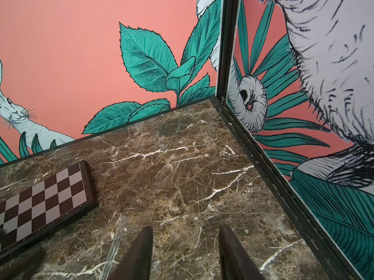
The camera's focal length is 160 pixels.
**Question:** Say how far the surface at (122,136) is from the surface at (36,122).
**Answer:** 10.5 inches

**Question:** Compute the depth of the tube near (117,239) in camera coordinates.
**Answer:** 14.0 inches

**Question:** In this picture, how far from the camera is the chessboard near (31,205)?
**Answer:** 15.2 inches

